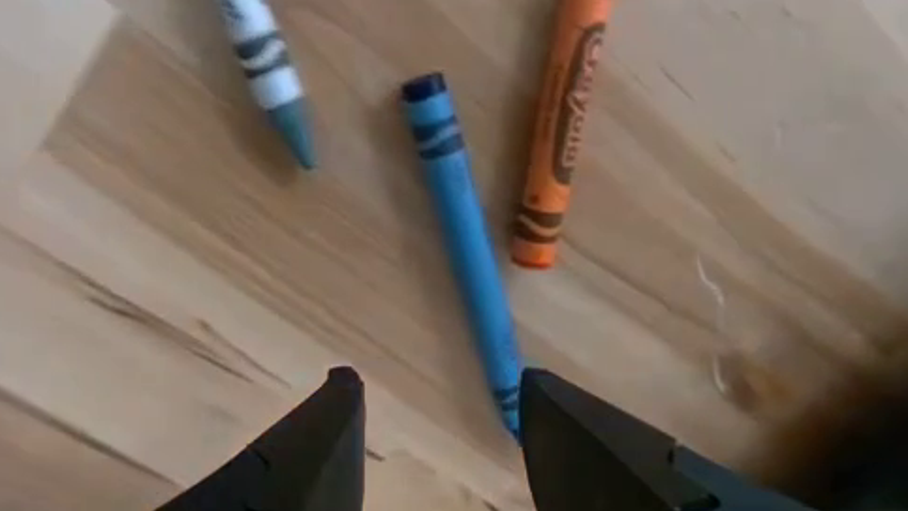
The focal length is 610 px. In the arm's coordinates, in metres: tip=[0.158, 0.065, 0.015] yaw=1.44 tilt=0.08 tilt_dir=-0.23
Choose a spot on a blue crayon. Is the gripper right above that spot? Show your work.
Blue crayon: pixel (461, 243)
Where the gripper would land: (442, 316)
Offset right in the picture ≈ 0.003 m
Offset up in the picture ≈ 0.018 m
Picture right, in the arm's axes = (cos(yaw), sin(yaw)) = (cos(1.44), sin(1.44)) = (0.130, 0.991)
Picture up, in the arm's axes = (-sin(yaw), cos(yaw)) = (-0.991, 0.130)
Move = offset right × picture right + offset up × picture up = 0.003 × (0.130, 0.991) + 0.018 × (-0.991, 0.130) = (-0.017, 0.005) m
Goal = tip + move = (0.158, 0.065) + (-0.017, 0.005) = (0.141, 0.070) m
Distance to move = √((-0.017)² + 0.005²) = 0.018 m
Lined up (within 0.02 m)? 0.018 < 0.02, so yes
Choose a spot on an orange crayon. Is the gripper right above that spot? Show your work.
Orange crayon: pixel (566, 111)
Where the gripper would land: (442, 316)
Offset right in the picture ≈ 0.021 m
Offset up in the picture ≈ 0.045 m
Picture right, in the arm's axes = (cos(yaw), sin(yaw)) = (cos(1.44), sin(1.44)) = (0.130, 0.991)
Picture up, in the arm's axes = (-sin(yaw), cos(yaw)) = (-0.991, 0.130)
Move = offset right × picture right + offset up × picture up = 0.021 × (0.130, 0.991) + 0.045 × (-0.991, 0.130) = (-0.042, 0.027) m
Goal = tip + move = (0.158, 0.065) + (-0.042, 0.027) = (0.116, 0.092) m
Distance to move = √((-0.042)² + 0.027²) = 0.050 m
Lined up (within 0.02 m)? 0.050 ≥ 0.02, so no
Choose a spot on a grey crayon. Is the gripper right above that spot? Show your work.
Grey crayon: pixel (256, 44)
Where the gripper would land: (442, 316)
Offset right in the picture ≈ -0.035 m
Offset up in the picture ≈ 0.057 m
Picture right, in the arm's axes = (cos(yaw), sin(yaw)) = (cos(1.44), sin(1.44)) = (0.130, 0.991)
Picture up, in the arm's axes = (-sin(yaw), cos(yaw)) = (-0.991, 0.130)
Move = offset right × picture right + offset up × picture up = -0.035 × (0.130, 0.991) + 0.057 × (-0.991, 0.130) = (-0.061, -0.027) m
Goal = tip + move = (0.158, 0.065) + (-0.061, -0.027) = (0.097, 0.038) m
Distance to move = √((-0.061)² + (-0.027)²) = 0.067 m
Lined up (within 0.02 m)? 0.067 ≥ 0.02, so no
